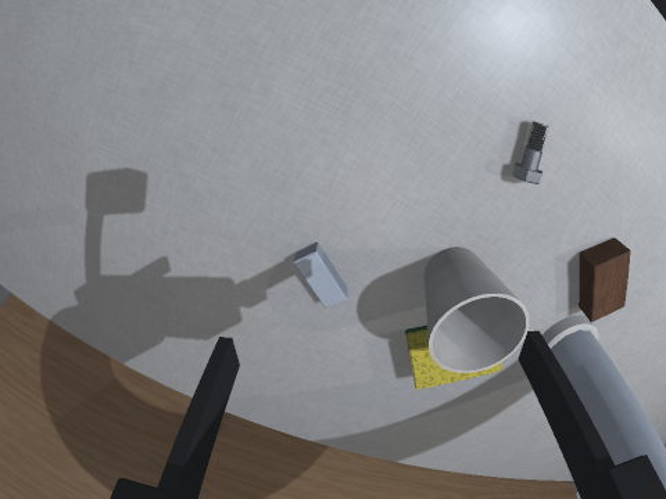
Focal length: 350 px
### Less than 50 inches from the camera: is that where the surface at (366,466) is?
yep

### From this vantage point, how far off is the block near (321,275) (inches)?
12.2

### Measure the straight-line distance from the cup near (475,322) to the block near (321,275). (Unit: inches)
5.8

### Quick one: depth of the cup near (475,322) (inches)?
11.9

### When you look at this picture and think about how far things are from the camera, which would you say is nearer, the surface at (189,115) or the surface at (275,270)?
surface at (189,115)

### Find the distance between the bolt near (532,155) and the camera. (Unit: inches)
9.8

